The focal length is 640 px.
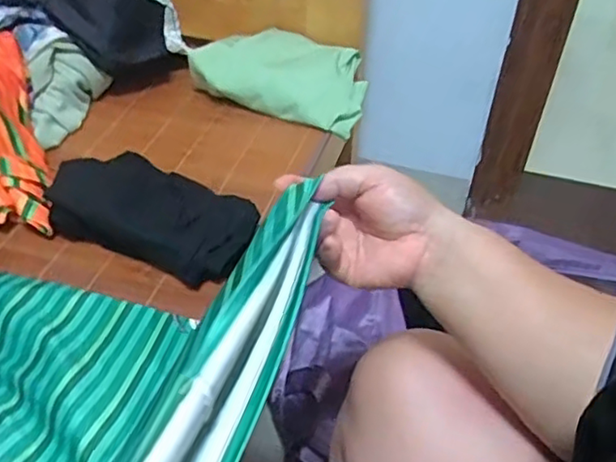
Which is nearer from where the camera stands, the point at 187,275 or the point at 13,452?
the point at 13,452

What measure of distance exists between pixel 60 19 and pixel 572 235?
1055 millimetres

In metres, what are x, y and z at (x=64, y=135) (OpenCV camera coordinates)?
(-0.300, -0.117, 0.791)

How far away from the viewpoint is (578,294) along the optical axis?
16.99 inches

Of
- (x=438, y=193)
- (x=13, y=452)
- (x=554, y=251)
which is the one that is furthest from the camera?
(x=438, y=193)

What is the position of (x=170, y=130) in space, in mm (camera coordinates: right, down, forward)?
(-170, -124, 795)

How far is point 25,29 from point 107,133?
0.149 meters

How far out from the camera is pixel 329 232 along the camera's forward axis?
0.416 metres

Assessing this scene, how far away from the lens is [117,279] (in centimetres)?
62.0

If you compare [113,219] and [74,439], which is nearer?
[74,439]

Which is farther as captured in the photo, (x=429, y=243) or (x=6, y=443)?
(x=6, y=443)

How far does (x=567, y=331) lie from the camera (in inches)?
16.35

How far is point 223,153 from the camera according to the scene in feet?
2.478

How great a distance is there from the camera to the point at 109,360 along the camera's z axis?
54.7 cm

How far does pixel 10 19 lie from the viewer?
79.6 cm

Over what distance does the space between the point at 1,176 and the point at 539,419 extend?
0.548 metres

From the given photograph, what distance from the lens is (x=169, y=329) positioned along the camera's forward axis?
56.7 cm

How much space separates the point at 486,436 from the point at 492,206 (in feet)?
2.794

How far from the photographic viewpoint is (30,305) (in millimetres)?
573

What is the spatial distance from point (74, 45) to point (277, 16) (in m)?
0.298

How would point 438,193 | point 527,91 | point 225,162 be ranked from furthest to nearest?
point 527,91
point 438,193
point 225,162

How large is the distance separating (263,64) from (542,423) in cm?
55.8

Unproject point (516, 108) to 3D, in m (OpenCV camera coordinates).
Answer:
(0.458, -0.269, 1.396)
